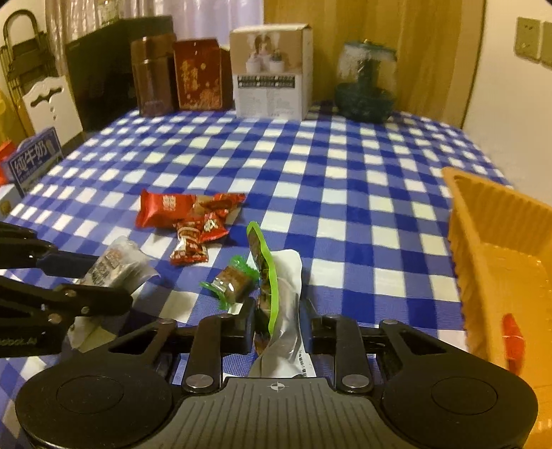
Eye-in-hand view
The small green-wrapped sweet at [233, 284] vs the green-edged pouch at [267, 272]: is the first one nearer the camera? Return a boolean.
false
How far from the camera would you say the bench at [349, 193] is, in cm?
29.5 centimeters
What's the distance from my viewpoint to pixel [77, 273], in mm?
149 millimeters
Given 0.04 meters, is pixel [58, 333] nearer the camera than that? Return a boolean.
false
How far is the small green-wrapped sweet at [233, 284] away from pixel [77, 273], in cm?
11.9 centimeters
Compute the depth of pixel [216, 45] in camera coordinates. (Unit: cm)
42.1 centimeters
